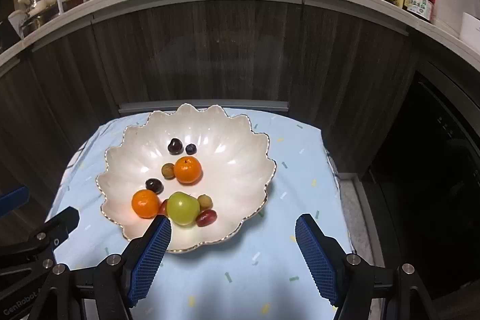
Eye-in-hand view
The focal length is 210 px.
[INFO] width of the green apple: 47 mm
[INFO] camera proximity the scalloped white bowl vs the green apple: the green apple
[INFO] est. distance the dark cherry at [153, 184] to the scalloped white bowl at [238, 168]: 149 mm
